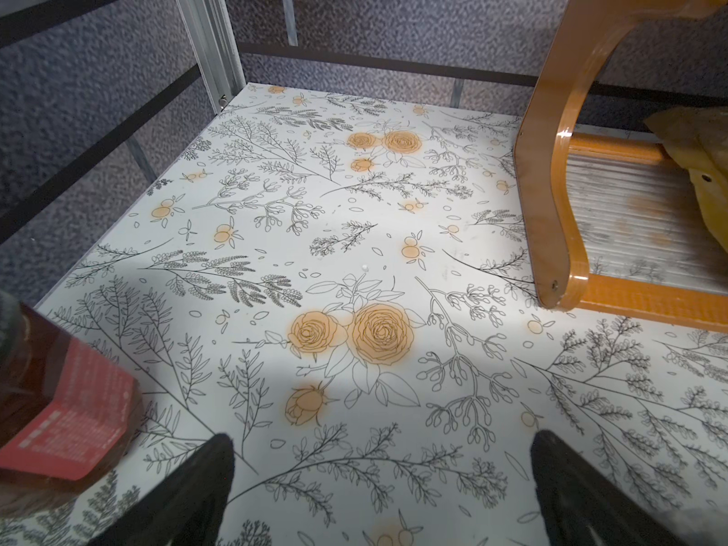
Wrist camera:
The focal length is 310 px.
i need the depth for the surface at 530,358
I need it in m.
The surface at 530,358 sits about 0.174 m away.
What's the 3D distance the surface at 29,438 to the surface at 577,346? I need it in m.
I get 0.246 m.
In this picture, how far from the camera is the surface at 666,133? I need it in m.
Roughly 0.266 m.
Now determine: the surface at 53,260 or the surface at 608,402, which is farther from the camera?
The surface at 53,260 lies farther out.
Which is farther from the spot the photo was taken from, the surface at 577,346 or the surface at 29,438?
The surface at 577,346 is the farther one.
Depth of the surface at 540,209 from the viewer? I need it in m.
Estimated at 0.212 m.
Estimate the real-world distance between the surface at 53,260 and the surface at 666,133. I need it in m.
I'd say 0.539 m.
